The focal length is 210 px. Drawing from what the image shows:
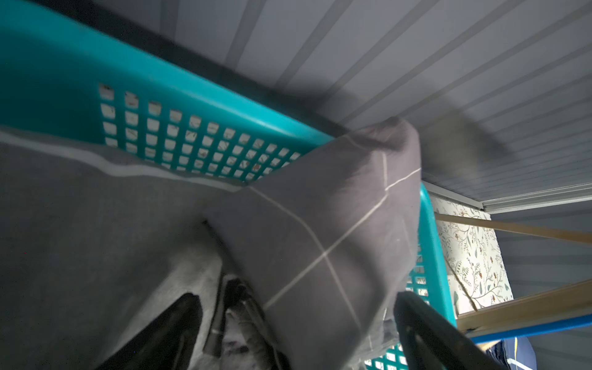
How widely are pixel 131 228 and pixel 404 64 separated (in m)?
0.26

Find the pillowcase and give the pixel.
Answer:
(320, 224)

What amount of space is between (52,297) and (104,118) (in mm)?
86

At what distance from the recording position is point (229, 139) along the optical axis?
0.14 metres

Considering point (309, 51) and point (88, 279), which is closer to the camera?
point (88, 279)

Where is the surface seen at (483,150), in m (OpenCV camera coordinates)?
(0.348, -0.059, 0.382)

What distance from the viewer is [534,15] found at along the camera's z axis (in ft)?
0.56

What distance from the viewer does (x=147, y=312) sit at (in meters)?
0.09

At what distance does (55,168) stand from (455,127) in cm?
41.6

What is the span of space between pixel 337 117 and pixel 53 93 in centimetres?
26.3

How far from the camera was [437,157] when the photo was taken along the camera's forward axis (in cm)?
40.8

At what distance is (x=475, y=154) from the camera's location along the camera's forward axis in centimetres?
39.9

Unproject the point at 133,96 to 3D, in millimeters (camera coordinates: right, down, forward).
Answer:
(-84, -43, 108)

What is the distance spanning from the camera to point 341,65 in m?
0.21

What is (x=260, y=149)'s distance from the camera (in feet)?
0.50

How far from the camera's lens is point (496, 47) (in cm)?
19.5

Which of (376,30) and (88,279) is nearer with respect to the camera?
(88,279)

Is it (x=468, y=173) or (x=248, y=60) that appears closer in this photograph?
(x=248, y=60)

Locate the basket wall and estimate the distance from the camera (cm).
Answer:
(191,134), 13.4 cm
